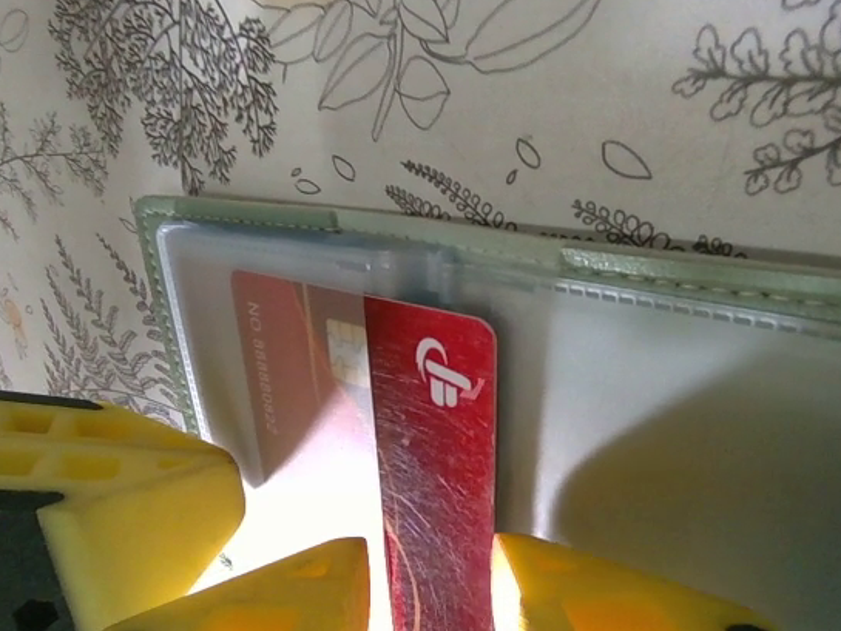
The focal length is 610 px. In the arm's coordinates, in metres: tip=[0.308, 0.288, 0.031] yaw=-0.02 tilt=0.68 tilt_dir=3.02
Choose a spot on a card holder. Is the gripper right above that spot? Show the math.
Card holder: pixel (705, 426)
Where the gripper would land: (457, 540)
Gap right in the image ≈ 0.031 m
Gap up in the image ≈ 0.029 m
Image right, in the arm's axes = (cos(yaw), sin(yaw)) = (cos(-0.02), sin(-0.02)) = (1.000, -0.020)
Image up, in the arm's axes = (-sin(yaw), cos(yaw)) = (0.020, 1.000)
Move = gap right × image right + gap up × image up = 0.031 × (1.000, -0.020) + 0.029 × (0.020, 1.000) = (0.032, 0.028) m
Goal = tip + move = (0.308, 0.288) + (0.032, 0.028) = (0.340, 0.316) m
Length of the move = √(0.032² + 0.028²) = 0.043 m
Lined up (within 0.02 m)? 0.043 ≥ 0.02, so no
